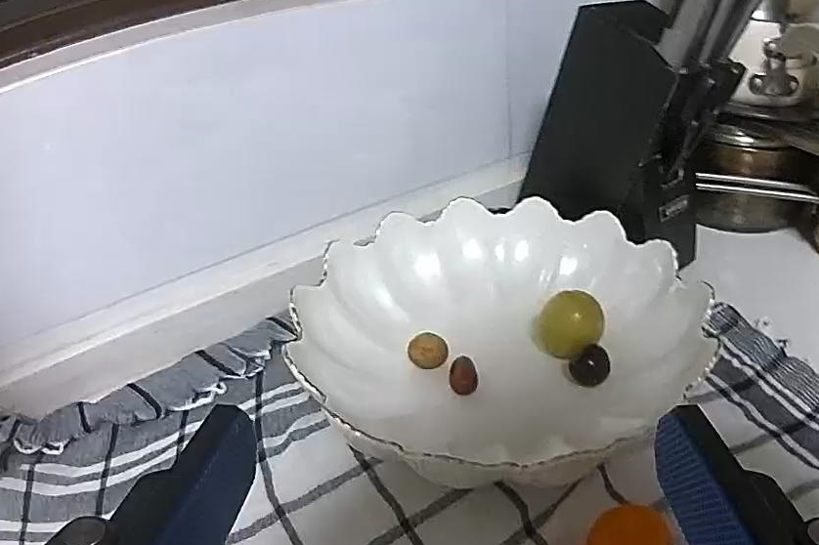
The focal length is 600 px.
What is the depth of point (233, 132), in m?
0.432
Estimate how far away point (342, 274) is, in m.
0.453
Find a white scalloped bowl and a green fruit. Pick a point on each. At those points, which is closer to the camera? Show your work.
White scalloped bowl: at (470, 277), depth ≈ 50.2 cm
Green fruit: at (568, 326), depth ≈ 41.5 cm
Comparison: 41.5 < 50.2
Answer: green fruit
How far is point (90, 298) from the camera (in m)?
0.406
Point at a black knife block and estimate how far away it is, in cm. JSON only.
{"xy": [622, 118], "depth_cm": 45.5}
